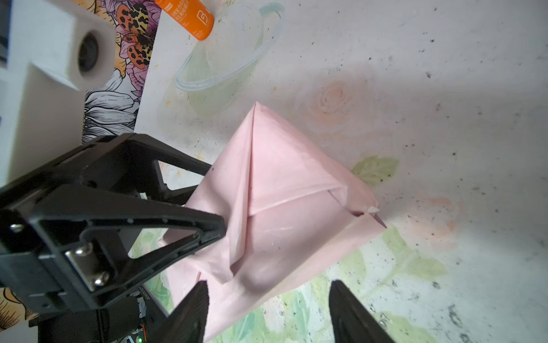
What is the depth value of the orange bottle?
340mm.

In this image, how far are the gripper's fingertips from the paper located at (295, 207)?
41mm.

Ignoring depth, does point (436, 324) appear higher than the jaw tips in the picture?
No.

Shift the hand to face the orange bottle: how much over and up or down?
136mm to the left, then 185mm up.

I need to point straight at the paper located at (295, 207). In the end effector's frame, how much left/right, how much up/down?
15mm to the right, then 31mm up.

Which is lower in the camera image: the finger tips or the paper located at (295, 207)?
The finger tips.

